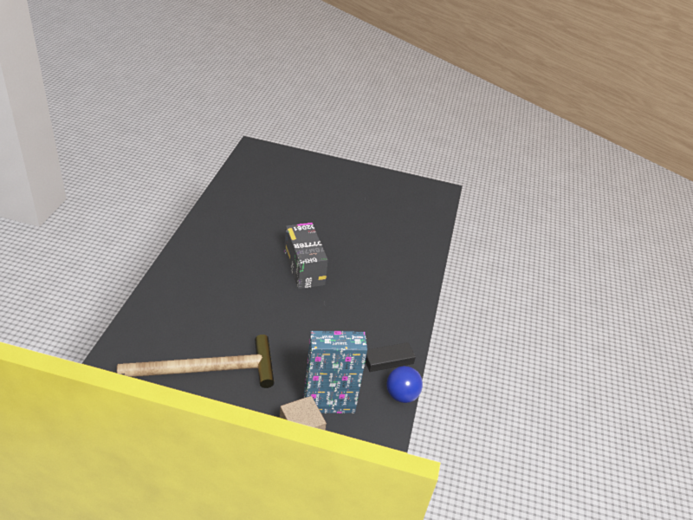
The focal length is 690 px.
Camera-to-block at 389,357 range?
about 1.34 m
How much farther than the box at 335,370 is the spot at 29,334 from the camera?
about 1.16 m
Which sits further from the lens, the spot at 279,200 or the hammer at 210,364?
the spot at 279,200
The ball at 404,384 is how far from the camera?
about 1.25 m
